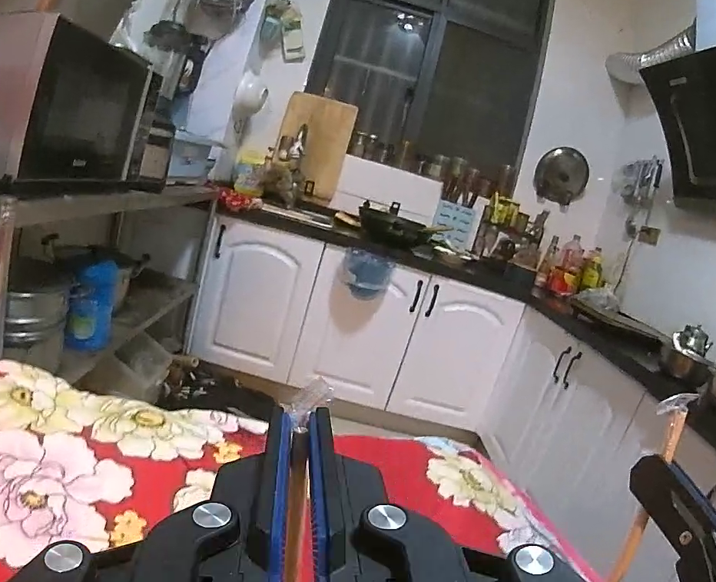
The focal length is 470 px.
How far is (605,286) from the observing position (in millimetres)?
2005

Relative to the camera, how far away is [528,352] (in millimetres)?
1701

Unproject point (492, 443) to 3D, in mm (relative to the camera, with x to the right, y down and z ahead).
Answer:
(546, 594, 1772)

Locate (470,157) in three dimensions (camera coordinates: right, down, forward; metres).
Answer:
(0.584, -0.675, 2.315)

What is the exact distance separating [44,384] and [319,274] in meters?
1.314

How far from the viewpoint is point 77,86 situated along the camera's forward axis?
0.613 m

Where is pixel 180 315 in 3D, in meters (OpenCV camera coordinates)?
(-0.670, 0.090, 1.705)

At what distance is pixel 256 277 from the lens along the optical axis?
5.696 feet

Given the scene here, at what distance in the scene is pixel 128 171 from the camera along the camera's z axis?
3.028 ft

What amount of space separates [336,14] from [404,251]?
1401 millimetres

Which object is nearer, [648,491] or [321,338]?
[648,491]

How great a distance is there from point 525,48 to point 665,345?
188.8cm

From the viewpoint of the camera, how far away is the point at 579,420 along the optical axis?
125.8 cm

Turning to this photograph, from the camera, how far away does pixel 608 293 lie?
1.884m

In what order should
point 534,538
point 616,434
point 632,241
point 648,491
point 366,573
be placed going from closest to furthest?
1. point 366,573
2. point 648,491
3. point 534,538
4. point 616,434
5. point 632,241

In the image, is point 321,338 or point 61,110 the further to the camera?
point 321,338

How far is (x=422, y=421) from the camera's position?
191.5 centimetres

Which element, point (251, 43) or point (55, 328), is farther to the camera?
point (251, 43)

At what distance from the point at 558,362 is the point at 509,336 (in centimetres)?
39.8

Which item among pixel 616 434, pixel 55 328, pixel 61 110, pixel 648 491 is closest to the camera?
pixel 648 491

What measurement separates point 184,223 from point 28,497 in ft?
4.766

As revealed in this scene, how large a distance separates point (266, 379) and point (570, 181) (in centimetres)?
175.9

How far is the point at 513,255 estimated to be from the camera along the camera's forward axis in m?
2.171
